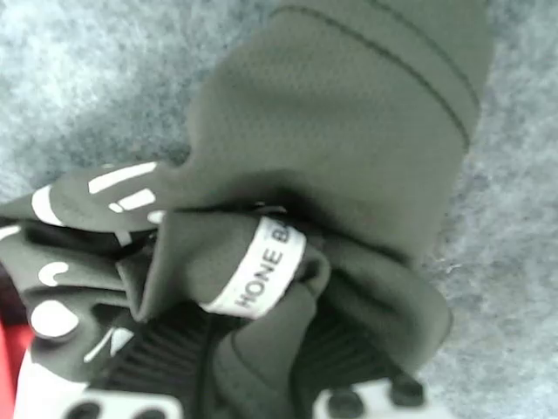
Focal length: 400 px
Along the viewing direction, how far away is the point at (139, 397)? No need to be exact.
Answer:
Looks like 8 centimeters.
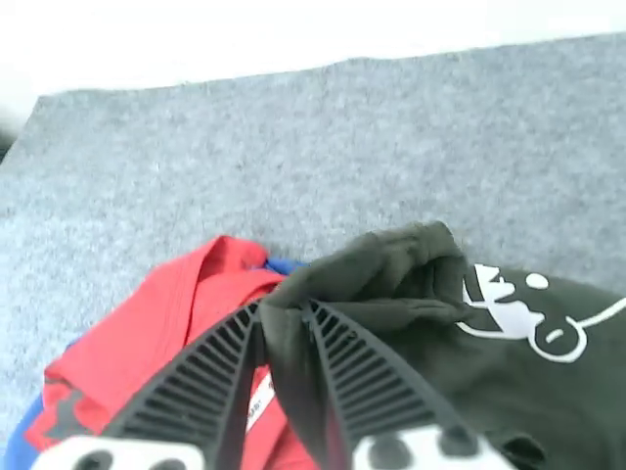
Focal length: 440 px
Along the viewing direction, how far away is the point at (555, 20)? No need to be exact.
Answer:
Looks like 30 centimeters.
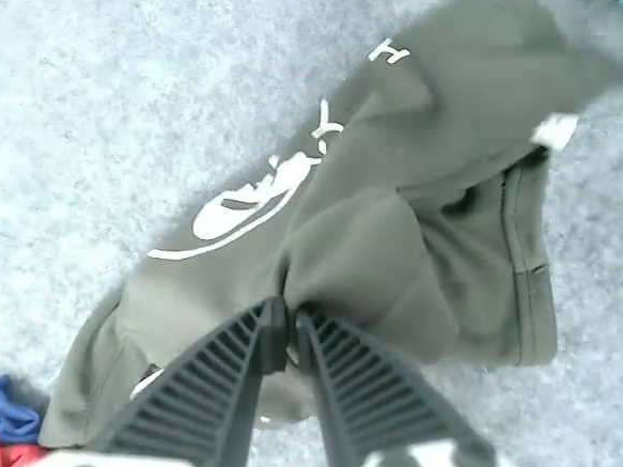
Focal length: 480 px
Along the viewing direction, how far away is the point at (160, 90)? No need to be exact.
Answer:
Looks like 25 centimeters.
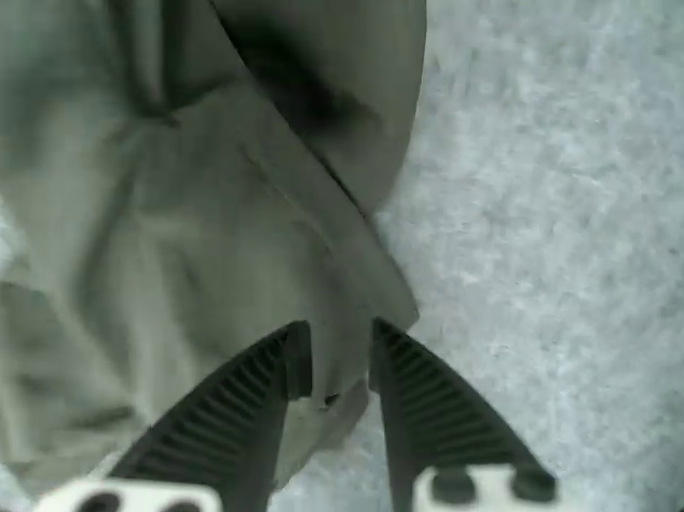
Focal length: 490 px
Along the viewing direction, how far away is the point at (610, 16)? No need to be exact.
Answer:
Looks like 14 centimeters.
